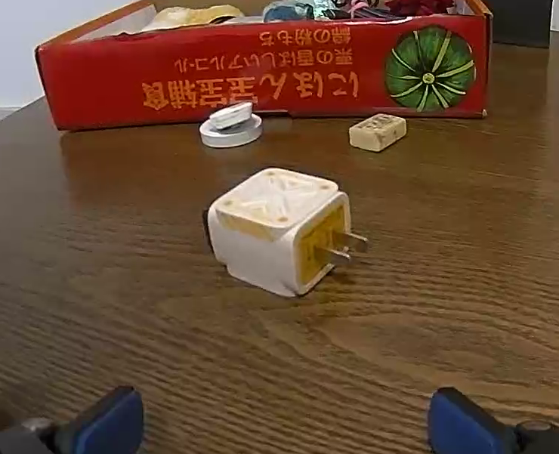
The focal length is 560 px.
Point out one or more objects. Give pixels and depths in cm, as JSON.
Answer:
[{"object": "cream tile", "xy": [378, 132], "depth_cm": 32.1}, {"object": "red cardboard box", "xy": [265, 81], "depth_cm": 36.8}, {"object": "white charger plug", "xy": [280, 240], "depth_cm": 20.3}, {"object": "white round lid", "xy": [236, 134], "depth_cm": 34.9}, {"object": "wooden bench", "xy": [552, 293], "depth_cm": 20.2}]

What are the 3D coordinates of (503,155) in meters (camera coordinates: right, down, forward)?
(0.129, -0.042, 0.306)

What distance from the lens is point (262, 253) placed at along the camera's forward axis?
8.29 inches

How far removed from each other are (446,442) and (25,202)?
0.29 m

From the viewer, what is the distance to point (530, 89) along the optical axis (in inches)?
16.00

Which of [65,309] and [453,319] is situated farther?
[65,309]

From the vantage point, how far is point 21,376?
0.20 m

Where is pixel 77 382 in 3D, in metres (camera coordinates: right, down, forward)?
(-0.074, 0.056, 0.189)

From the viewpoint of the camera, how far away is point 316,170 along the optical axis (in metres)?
0.31

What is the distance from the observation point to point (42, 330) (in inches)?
8.53

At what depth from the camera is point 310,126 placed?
1.206 ft

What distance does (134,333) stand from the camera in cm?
21.0

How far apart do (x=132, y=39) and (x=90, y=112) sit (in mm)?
72

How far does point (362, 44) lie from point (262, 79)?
7.1 cm

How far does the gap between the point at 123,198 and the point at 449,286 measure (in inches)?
7.38

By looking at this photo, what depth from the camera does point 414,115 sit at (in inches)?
14.24

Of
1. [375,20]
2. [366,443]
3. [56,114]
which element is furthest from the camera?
[56,114]

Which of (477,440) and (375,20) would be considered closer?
(477,440)
